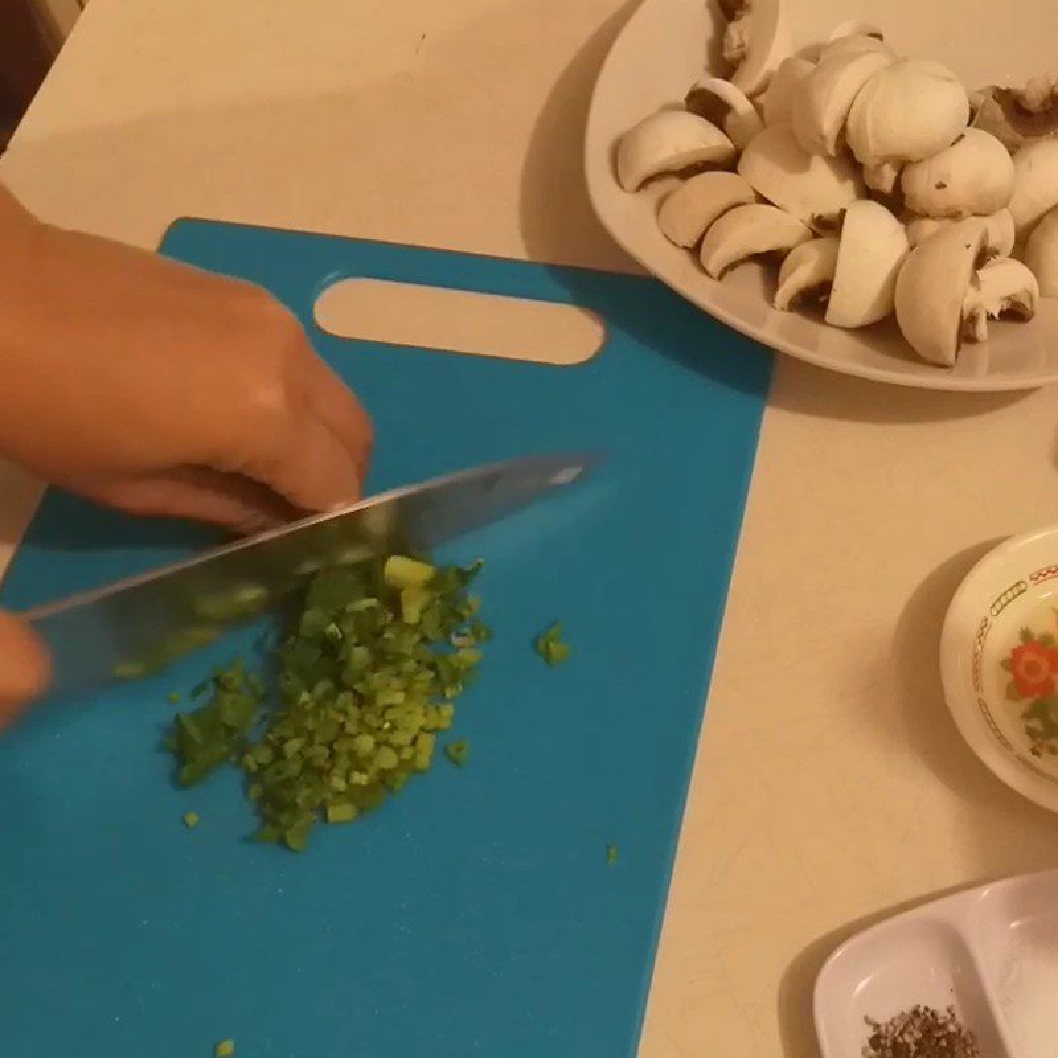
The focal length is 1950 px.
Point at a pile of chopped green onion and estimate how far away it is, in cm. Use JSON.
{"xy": [344, 696], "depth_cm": 61.0}
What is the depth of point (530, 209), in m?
0.738
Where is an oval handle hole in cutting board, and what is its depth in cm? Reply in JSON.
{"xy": [460, 322], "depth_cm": 71.3}
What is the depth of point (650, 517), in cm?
66.2
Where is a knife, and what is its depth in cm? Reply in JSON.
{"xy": [271, 569], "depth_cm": 63.1}
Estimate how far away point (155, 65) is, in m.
0.800
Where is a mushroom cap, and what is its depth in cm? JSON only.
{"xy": [939, 290], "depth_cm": 61.5}
